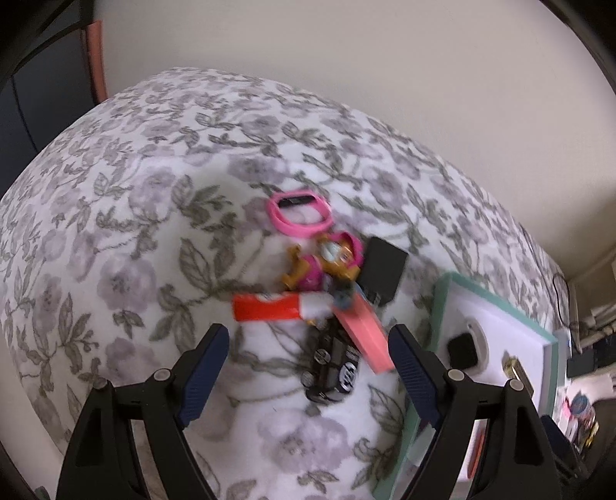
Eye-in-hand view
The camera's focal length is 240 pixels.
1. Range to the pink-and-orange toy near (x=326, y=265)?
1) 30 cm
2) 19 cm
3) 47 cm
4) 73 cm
2)
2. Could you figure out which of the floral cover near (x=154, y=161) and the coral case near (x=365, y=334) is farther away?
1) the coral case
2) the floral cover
2)
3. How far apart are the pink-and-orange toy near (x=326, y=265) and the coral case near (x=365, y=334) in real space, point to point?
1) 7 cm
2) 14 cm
1)
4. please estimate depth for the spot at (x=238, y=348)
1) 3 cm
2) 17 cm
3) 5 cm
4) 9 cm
2)
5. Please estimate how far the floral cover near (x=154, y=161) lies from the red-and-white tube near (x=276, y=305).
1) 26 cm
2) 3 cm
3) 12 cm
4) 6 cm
1)
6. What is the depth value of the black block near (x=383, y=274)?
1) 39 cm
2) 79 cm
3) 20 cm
3)
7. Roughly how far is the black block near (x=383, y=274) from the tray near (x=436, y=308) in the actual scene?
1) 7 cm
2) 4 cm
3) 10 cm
1)
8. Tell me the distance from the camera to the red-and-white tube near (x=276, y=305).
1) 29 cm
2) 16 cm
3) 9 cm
2)
